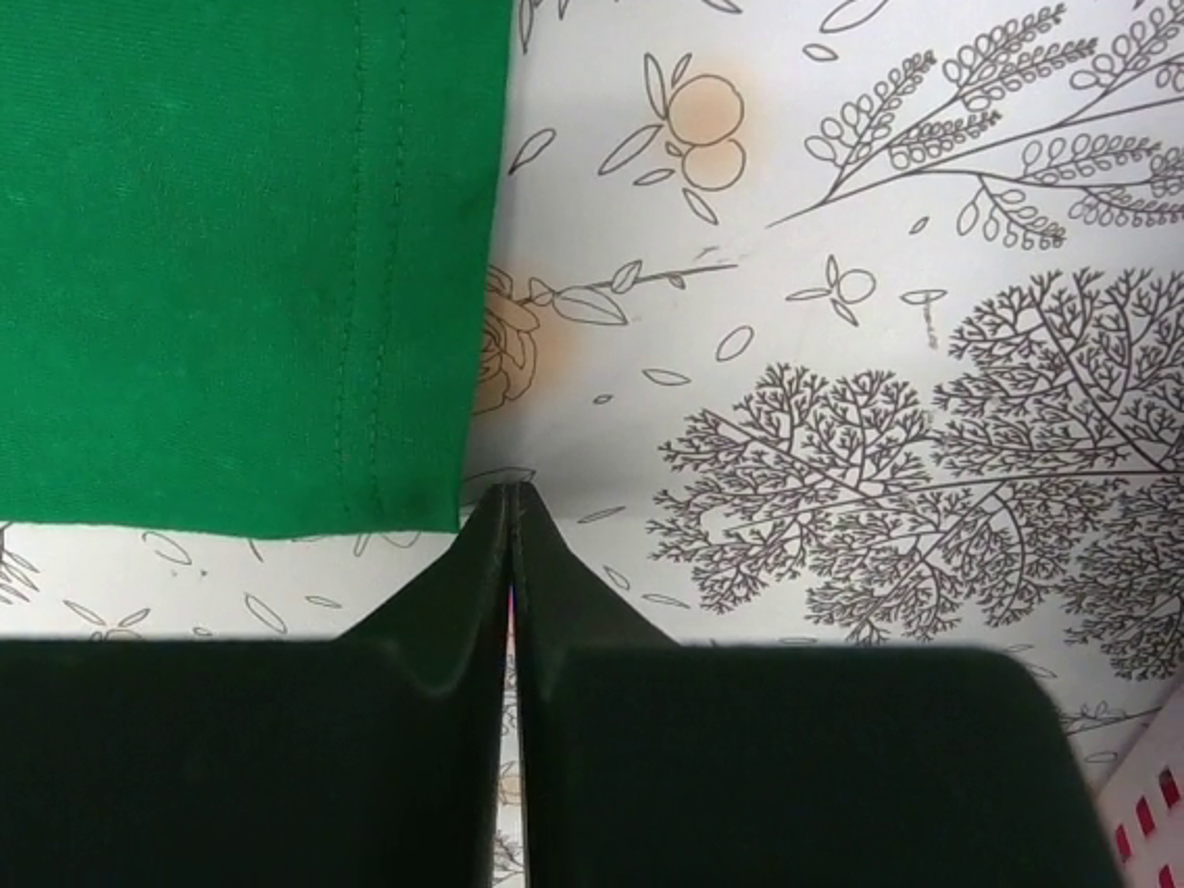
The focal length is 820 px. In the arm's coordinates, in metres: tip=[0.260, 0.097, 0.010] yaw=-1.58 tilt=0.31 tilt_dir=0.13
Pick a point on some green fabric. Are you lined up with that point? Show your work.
Green fabric: pixel (176, 128)
Spot straight below the gripper: (510, 500)
Error right in the picture ~ -0.047 m
Error up in the picture ~ 0.067 m
Picture right, in the arm's axes = (cos(yaw), sin(yaw)) = (cos(-1.58), sin(-1.58)) = (-0.009, -1.000)
Picture up, in the arm's axes = (-sin(yaw), cos(yaw)) = (1.000, -0.009)
Move = error right * picture right + error up * picture up = -0.047 * (-0.009, -1.000) + 0.067 * (1.000, -0.009) = (0.067, 0.046) m
New position = tip + move = (0.260, 0.097) + (0.067, 0.046) = (0.327, 0.143) m
Length of the move = sqrt(0.067**2 + 0.046**2) = 0.081 m
Lined up (within 0.02 m)? 0.081 >= 0.02, so no
